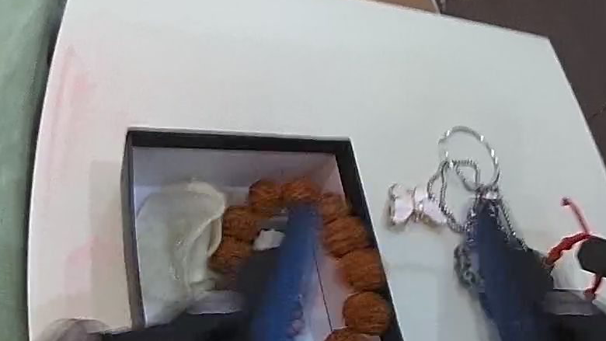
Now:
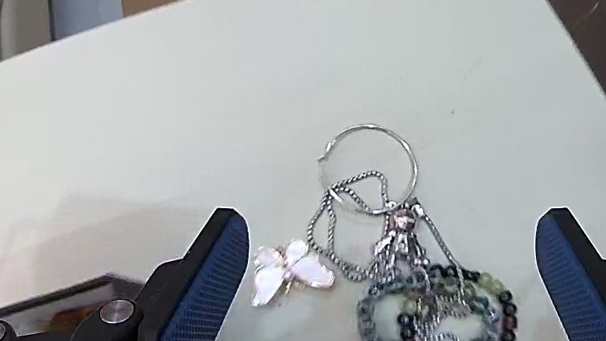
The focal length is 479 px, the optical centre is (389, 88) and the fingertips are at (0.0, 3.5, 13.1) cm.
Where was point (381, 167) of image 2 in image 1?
[476, 161]
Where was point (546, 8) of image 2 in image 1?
[573, 101]
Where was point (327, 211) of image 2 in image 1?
[441, 176]
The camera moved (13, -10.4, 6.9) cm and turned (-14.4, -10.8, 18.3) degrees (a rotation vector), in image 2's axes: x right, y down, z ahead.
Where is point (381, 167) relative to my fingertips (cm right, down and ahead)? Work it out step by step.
In image 1: (476, 161)
Lens distortion: small
Corrected for the turn = (476, 161) rotated by (14.4, 10.8, -18.3) degrees = (573, -6)
Parallax in x = 573 - 381 = 192 px
Pixels from centre = 573 - 389 = 184 px
Depth = (focal length * move right - pixels from centre * move ahead) / parallax = (479 * 13 - 184 * 6.9) / 192 = (6227 - 1269.6) / 192 = 4957.4 / 192 = 25.8 cm
Right of the camera = (x - centre x) * depth / focal length = (381 - 389) * 25.8 / 479 = -0.4 cm
Down from the camera = (y - centre y) * depth / focal length = (167 - 88) * 25.8 / 479 = 4.3 cm
Offset = (right, down, depth) - fingertips = (-0.4, 4.3, 25.8) - (0.0, 3.5, 13.1) = (-0.4, 0.8, 12.7) cm
Would closing now pinch that exact spot? no
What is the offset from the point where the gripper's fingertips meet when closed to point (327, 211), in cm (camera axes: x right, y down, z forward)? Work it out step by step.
In image 1: (441, 176)
Lens distortion: small
Corrected for the turn = (441, 176) rotated by (14.4, 10.8, -18.3) degrees = (540, 21)
Parallax in x = 540 - 327 = 213 px
Pixels from centre = 540 - 389 = 151 px
Depth = (focal length * move right - pixels from centre * move ahead) / parallax = (479 * 13 - 151 * 6.9) / 213 = (6227 - 1041.9) / 213 = 5185.1 / 213 = 24.3 cm
Right of the camera ≈ -3.2 cm
Down from the camera ≈ 6.5 cm
Offset = (right, down, depth) - fingertips = (-3.2, 6.5, 24.3) - (0.0, 3.5, 13.1) = (-3.2, 3.0, 11.2) cm
Would closing now pinch that exact spot? no
